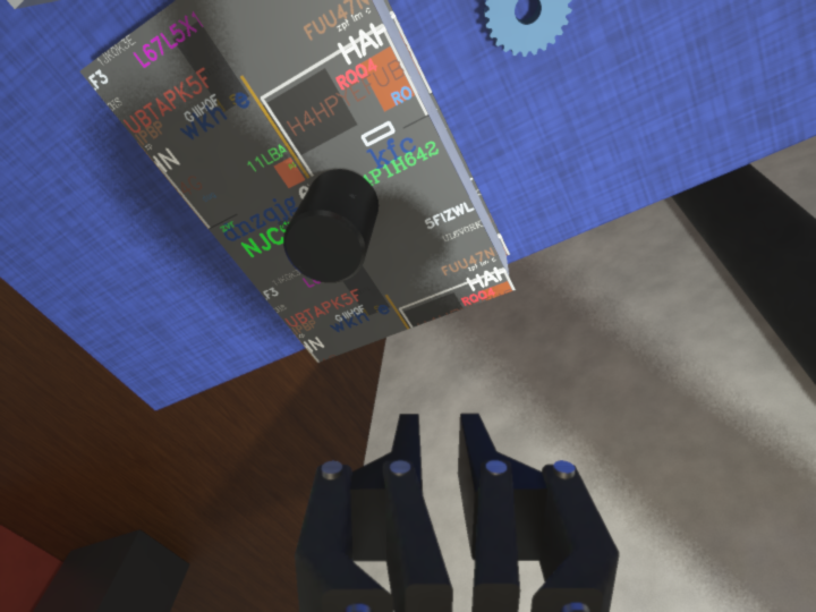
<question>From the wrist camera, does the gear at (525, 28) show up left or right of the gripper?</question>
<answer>My answer: right.</answer>
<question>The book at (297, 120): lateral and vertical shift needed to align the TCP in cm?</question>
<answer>Move the gripper 5.3cm left and 8.6cm up.</answer>
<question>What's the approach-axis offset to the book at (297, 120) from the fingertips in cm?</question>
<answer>Estimated 10.5cm.</answer>
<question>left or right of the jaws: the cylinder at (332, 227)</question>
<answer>The cylinder at (332, 227)? left.</answer>
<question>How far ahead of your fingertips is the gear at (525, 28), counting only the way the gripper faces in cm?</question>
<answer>The gear at (525, 28) is 10.9cm ahead.</answer>
